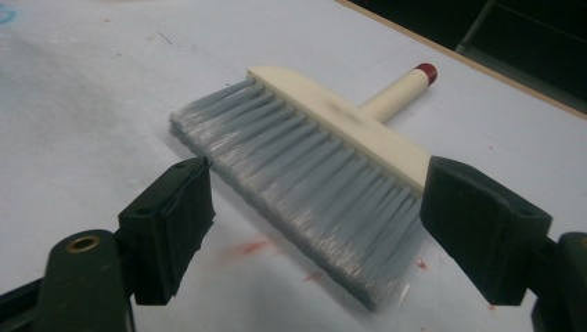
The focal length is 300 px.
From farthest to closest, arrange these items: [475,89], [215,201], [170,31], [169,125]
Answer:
[475,89] → [170,31] → [169,125] → [215,201]

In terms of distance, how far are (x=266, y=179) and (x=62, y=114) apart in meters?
0.127

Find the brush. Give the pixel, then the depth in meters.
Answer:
[310,166], 0.166 meters

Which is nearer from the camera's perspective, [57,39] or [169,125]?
[169,125]

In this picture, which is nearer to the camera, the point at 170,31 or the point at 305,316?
the point at 305,316

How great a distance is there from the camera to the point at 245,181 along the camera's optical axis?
15.3 centimetres

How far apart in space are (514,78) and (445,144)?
1.515 metres

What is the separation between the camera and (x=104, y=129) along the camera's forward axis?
0.569ft

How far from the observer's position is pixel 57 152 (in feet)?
0.510

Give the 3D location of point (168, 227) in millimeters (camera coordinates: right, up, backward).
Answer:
(-29, -14, -69)

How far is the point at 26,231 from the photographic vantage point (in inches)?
4.94

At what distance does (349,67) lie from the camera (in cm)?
30.1

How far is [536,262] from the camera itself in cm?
6.5

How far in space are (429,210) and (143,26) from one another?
279mm

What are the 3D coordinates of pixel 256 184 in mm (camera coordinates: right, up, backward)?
(-18, -10, -153)

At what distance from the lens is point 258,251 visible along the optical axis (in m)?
0.143

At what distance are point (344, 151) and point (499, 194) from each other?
0.111 meters

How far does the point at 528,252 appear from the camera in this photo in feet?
0.220
